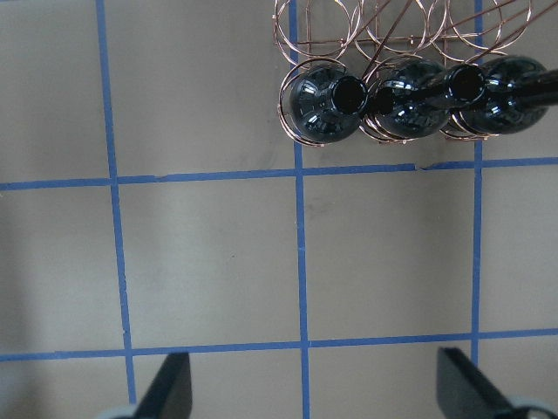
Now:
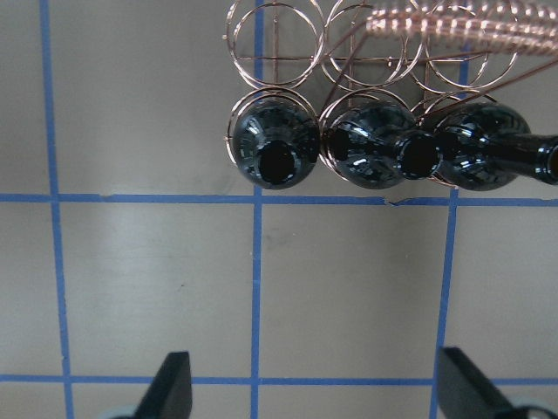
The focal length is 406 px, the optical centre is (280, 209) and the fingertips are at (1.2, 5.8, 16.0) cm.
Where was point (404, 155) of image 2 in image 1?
[454, 84]
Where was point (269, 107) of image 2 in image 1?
[319, 69]
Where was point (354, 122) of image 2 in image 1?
[394, 80]
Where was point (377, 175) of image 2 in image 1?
[418, 124]
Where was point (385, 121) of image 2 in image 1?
[423, 73]
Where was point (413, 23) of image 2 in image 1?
out of view
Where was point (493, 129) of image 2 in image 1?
[517, 75]
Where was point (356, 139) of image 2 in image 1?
[399, 92]
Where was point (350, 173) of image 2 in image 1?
[394, 124]
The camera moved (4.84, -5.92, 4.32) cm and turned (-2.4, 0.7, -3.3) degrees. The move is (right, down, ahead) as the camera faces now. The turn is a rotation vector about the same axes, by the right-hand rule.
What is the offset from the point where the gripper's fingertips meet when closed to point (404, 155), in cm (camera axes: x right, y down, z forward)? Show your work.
Same point in image 1: (454, 84)
Lens distortion: small
With the camera's turn undone = (454, 84) rotated by (2.4, -0.7, 3.3) degrees = (458, 76)
Parallax in y = 76 - 155 = -79 px
Pixels from centre = 76 - 209 = -133 px
Depth = (focal length × move down - pixels from centre × move ahead) / parallax = (406 × (-5.92) - (-133) × 4.32) / (-79) = (-2403.52 - (-574.56)) / (-79) = -1828.96 / (-79) = 23.2 cm
Right of the camera = (x - centre x) × depth / focal length = (404 - 280) × 23.2 / 406 = 7.1 cm
Down from the camera = (y - centre y) × depth / focal length = (155 - 209) × 23.2 / 406 = -3.1 cm
Offset = (right, down, depth) - fingertips = (7.1, -3.1, 23.2) - (1.2, 5.8, 16.0) = (5.9, -8.9, 7.2) cm
Would closing now pinch that exact spot? no
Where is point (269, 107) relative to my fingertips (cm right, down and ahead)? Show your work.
Same point in image 1: (319, 69)
Lens distortion: small
With the camera's turn undone = (319, 69) rotated by (2.4, -0.7, 3.3) degrees = (323, 52)
Parallax in y = 52 - 107 = -55 px
Pixels from centre = 52 - 209 = -157 px
Depth = (focal length × move down - pixels from centre × move ahead) / parallax = (406 × (-5.92) - (-157) × 4.32) / (-55) = (-2403.52 - (-678.24)) / (-55) = -1725.28 / (-55) = 31.4 cm
Right of the camera = (x - centre x) × depth / focal length = (269 - 280) × 31.4 / 406 = -0.9 cm
Down from the camera = (y - centre y) × depth / focal length = (107 - 209) × 31.4 / 406 = -7.9 cm
Offset = (right, down, depth) - fingertips = (-0.9, -7.9, 31.4) - (1.2, 5.8, 16.0) = (-2.1, -13.7, 15.4) cm
Would closing now pinch that exact spot? no
